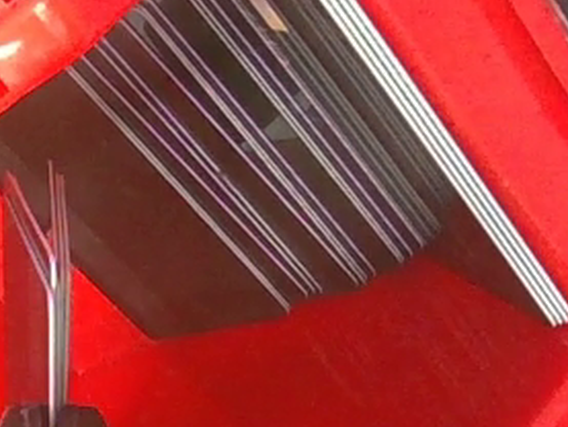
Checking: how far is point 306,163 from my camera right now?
0.198 m

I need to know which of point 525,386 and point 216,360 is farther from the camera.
point 216,360

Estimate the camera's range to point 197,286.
0.229 m

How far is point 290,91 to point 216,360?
0.080 m

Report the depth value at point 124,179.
0.209 m

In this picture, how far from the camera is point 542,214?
0.166 m

